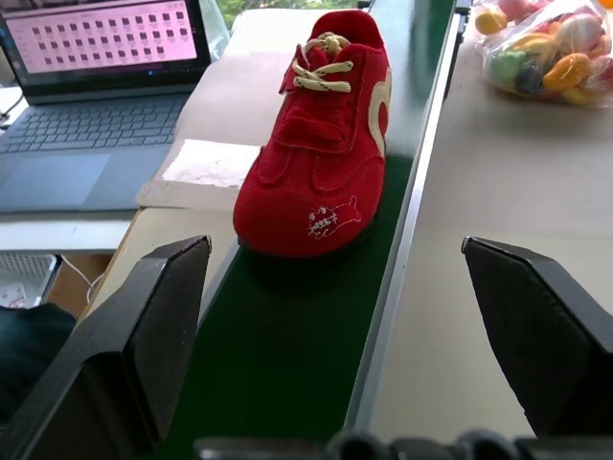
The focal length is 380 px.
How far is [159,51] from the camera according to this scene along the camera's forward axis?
1.804ft

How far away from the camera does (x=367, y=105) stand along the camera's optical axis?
192 mm

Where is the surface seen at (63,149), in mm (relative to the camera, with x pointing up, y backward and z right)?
(105, -480, -311)

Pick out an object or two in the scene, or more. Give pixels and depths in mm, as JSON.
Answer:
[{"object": "bright red shoe", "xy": [322, 144], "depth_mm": 182}]

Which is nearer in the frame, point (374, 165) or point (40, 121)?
point (374, 165)

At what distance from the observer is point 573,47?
0.318 meters

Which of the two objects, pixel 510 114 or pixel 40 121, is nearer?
pixel 510 114

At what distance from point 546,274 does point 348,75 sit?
151mm

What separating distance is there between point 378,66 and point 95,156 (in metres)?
0.397

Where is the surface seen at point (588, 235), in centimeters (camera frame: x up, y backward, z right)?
(-0.2, -25.5, 19.4)

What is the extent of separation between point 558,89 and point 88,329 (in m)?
0.394

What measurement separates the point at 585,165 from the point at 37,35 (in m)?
0.712

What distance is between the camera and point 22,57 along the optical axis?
573 millimetres

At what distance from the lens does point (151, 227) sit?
301 mm

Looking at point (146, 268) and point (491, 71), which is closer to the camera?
point (146, 268)

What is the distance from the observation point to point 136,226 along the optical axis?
0.306m

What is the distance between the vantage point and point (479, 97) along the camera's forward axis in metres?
0.359

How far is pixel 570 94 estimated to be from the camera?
0.327 metres
